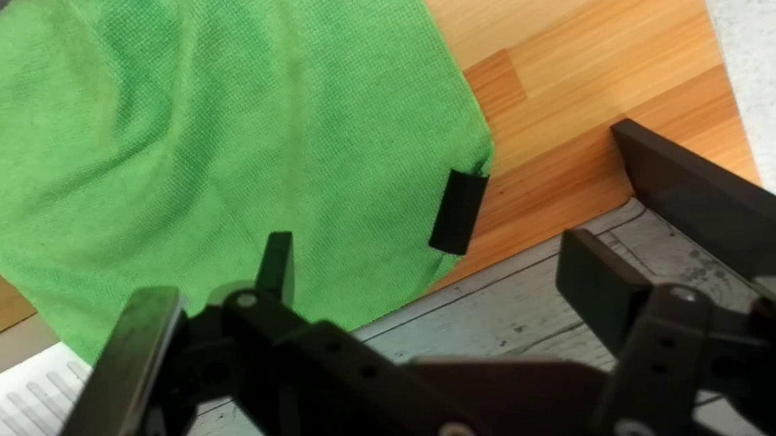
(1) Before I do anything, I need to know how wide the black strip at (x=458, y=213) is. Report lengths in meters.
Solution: 0.021 m or so.
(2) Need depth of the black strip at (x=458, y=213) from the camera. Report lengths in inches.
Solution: It's 10.9 in away.
